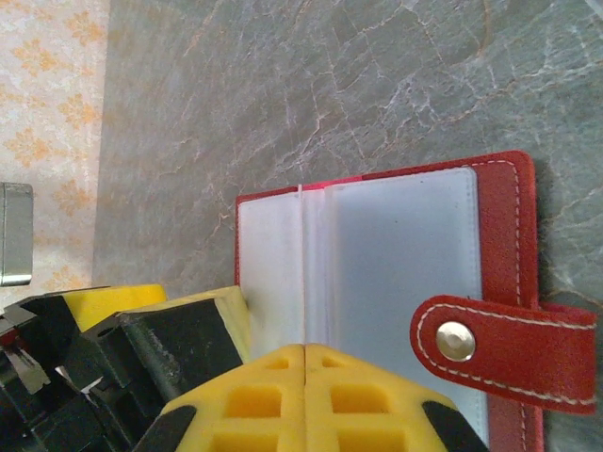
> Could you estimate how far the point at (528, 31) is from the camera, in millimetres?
I'd say 105 mm.
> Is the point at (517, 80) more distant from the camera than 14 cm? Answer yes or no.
No.
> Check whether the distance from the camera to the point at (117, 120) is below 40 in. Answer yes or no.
Yes.
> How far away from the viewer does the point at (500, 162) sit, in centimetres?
10.0 cm.
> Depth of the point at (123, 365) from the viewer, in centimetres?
Roughly 13.3 cm from the viewpoint.
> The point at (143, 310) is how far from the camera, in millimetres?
That's 146 mm.
